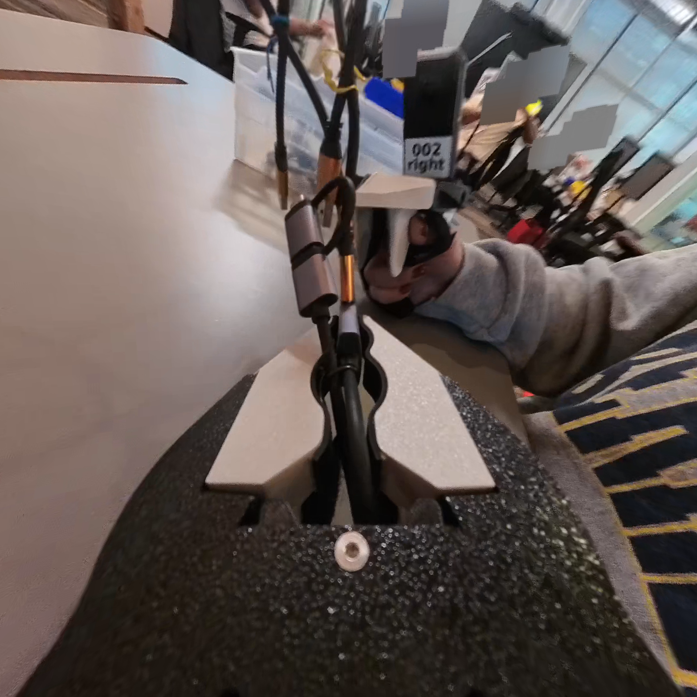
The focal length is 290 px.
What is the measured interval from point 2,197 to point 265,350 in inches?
7.92

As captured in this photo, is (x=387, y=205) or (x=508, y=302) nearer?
(x=387, y=205)

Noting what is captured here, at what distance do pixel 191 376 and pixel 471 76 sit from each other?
536.6cm

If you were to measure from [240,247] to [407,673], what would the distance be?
0.930ft

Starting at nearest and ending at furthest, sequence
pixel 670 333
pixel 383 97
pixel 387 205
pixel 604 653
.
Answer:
pixel 604 653 → pixel 387 205 → pixel 670 333 → pixel 383 97

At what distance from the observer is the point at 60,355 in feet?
0.486

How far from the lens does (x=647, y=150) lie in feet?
15.199

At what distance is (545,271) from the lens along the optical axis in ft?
0.959

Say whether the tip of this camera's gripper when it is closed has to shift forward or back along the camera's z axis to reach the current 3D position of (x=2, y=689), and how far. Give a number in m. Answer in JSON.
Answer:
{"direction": "back", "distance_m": 0.067}

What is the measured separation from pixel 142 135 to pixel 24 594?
402 mm

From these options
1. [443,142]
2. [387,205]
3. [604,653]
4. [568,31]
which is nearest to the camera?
[604,653]

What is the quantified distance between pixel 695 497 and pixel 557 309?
189 mm

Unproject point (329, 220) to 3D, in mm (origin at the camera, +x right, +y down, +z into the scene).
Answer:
(-10, -66, 150)

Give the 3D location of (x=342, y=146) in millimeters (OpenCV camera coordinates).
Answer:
(-7, -243, 352)

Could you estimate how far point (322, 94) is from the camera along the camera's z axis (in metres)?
0.439

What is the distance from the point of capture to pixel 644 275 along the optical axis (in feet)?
0.940

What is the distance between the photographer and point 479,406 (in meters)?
0.084

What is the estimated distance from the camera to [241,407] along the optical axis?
8.3 centimetres

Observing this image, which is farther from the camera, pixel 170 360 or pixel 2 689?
pixel 170 360

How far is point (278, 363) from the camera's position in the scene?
0.100 metres

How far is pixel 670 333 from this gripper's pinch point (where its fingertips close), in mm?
314

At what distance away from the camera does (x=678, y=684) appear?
0.456 ft

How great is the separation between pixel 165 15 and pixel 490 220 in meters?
4.385

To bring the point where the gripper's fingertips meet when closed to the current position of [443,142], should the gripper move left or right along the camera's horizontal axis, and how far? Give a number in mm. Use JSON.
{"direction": "right", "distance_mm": 78}

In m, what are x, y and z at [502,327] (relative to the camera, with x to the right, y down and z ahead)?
(0.157, -0.021, 0.298)

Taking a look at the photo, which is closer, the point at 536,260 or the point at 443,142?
the point at 443,142

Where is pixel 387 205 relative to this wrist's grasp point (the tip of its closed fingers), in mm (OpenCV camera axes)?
(20, -60, 3)
